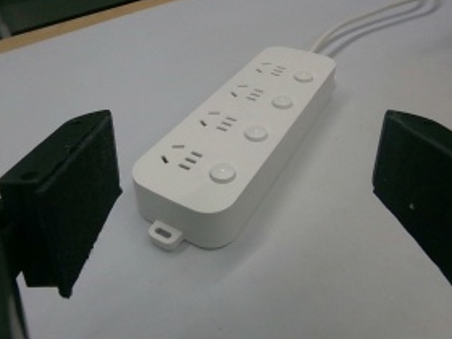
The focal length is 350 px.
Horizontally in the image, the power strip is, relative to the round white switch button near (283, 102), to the left.
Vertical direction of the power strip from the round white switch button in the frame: down
